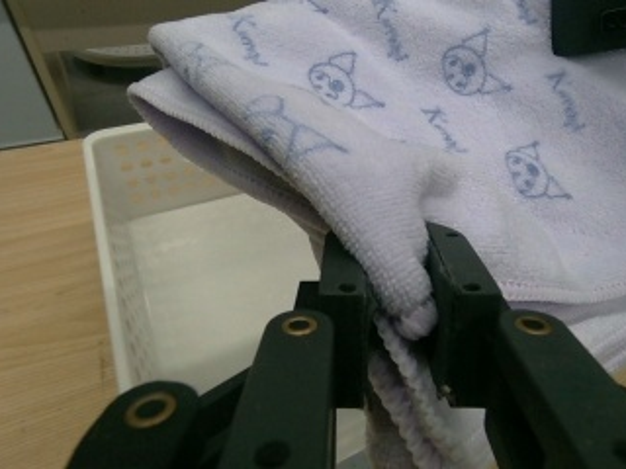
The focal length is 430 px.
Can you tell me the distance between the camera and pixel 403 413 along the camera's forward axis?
3.82 inches

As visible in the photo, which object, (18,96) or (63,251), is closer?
(63,251)

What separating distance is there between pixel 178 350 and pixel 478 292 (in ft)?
0.846

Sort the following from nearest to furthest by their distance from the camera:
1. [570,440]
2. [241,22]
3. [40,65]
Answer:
[570,440] < [241,22] < [40,65]

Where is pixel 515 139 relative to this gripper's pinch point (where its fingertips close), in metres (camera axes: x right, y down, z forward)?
(0.063, -0.046, 0.054)

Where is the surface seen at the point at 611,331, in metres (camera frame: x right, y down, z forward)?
(0.104, 0.034, 0.139)

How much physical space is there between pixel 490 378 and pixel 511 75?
0.468 ft

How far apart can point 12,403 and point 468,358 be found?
29.2 centimetres

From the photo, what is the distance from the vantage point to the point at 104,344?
29.9cm

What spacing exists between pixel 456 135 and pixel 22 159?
1.436 feet

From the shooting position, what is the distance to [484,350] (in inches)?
3.12

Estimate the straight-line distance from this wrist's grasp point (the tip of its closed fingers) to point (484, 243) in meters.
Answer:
0.032

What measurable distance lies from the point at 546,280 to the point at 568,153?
0.069 m

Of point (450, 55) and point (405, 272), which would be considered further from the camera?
point (450, 55)

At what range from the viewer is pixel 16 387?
10.87 inches

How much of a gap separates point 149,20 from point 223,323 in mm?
1239

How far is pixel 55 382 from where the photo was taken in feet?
0.916

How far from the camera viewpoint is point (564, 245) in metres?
0.150

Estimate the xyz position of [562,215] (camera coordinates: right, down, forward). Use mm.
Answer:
(96, -7, 156)

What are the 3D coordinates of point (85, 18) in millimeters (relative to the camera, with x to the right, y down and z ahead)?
(-609, -581, 1189)

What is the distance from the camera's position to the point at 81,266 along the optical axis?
346mm

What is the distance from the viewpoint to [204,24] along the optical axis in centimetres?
15.0

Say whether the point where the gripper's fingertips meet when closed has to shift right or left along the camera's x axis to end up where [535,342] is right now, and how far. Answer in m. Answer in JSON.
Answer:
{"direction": "right", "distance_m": 0.017}

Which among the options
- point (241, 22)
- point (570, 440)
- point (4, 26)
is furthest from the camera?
point (4, 26)

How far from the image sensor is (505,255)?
12.1cm

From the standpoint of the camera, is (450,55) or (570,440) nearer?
(570,440)

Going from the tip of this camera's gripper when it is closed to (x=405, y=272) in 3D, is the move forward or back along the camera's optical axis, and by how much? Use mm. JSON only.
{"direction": "back", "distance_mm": 23}
